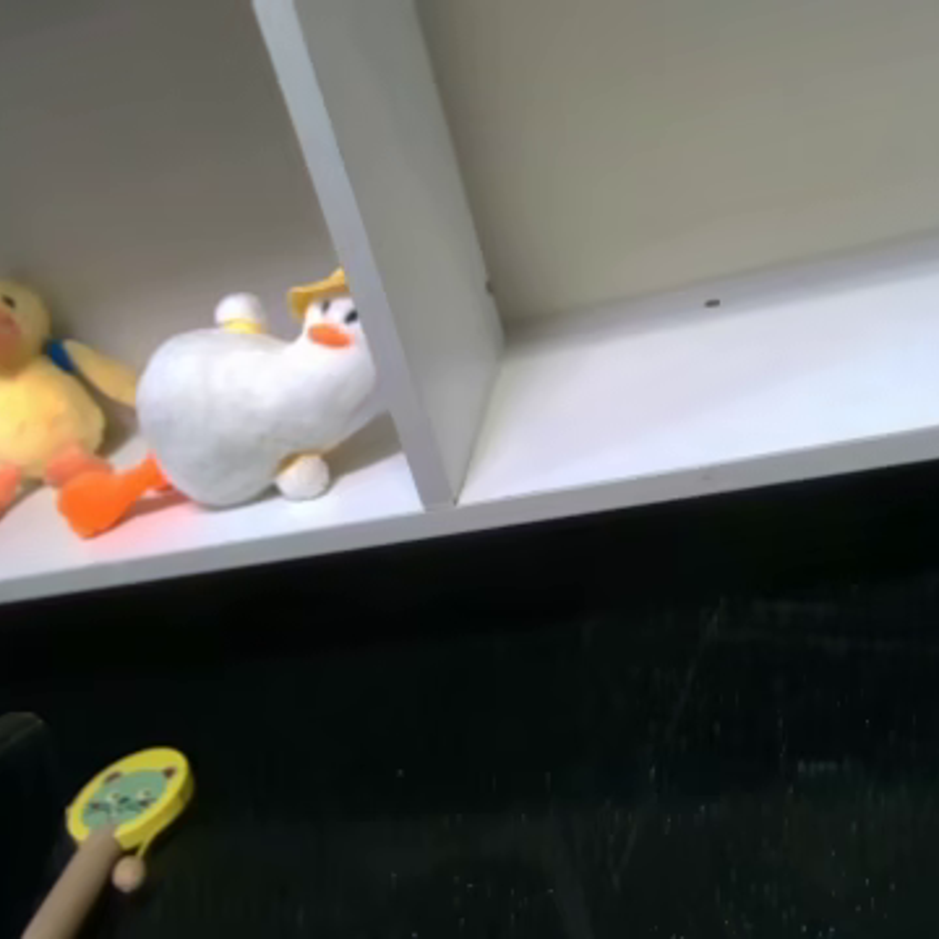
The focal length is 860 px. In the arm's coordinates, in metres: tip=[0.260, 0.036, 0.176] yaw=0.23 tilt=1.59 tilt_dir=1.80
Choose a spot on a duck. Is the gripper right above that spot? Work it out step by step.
Duck: at (14, 392)
Going straight down, the gripper lands: below the picture
Gap right in the picture: about -0.262 m
Gap up in the picture: about 0.340 m
Picture right, in the arm's axes = (cos(yaw), sin(yaw)) = (cos(0.23), sin(0.23)) = (0.974, 0.228)
Picture up, in the arm's axes = (-sin(yaw), cos(yaw)) = (-0.228, 0.974)
Move = gap right * picture right + gap up * picture up = -0.262 * (0.974, 0.228) + 0.340 * (-0.228, 0.974) = (-0.333, 0.271) m
Goal = tip + move = (0.260, 0.036) + (-0.333, 0.271) = (-0.073, 0.307) m
Length of the move = sqrt((-0.333)^2 + 0.271^2) = 0.429 m
Lined up (within 0.02 m)? 0.429 >= 0.02, so no
